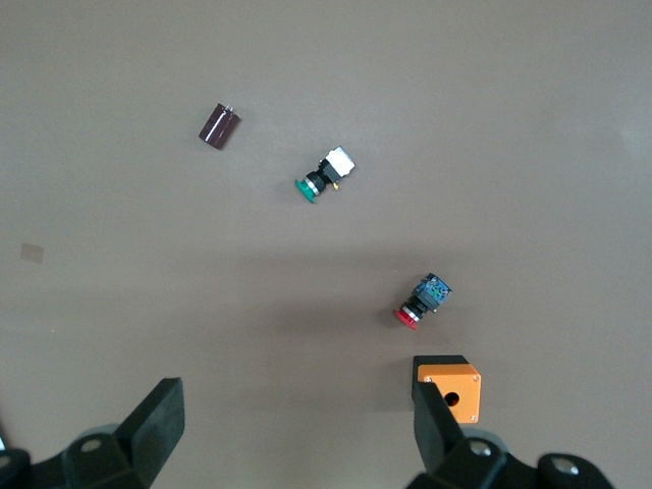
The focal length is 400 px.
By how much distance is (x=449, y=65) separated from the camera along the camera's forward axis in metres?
0.522

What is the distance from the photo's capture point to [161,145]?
1.737 ft

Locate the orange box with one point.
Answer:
(448,387)

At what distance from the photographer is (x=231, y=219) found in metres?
0.547

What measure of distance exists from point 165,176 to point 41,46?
22.5 centimetres

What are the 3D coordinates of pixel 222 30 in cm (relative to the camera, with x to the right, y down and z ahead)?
(-13.8, -28.1, 50.9)

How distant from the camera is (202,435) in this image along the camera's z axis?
23.43 inches

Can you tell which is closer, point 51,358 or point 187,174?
point 187,174

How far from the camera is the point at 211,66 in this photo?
0.516 m

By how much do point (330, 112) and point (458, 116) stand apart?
0.571ft

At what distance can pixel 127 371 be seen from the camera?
577 mm

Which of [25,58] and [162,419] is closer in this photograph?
[162,419]

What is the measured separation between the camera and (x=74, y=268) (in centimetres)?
55.2

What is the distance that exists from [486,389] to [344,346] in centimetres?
22.7

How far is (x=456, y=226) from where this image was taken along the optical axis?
1.821ft

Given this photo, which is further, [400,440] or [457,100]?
[400,440]

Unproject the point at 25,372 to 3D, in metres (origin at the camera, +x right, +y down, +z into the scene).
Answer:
(-0.445, 0.186, 0.574)

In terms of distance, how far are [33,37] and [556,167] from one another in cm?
71.9
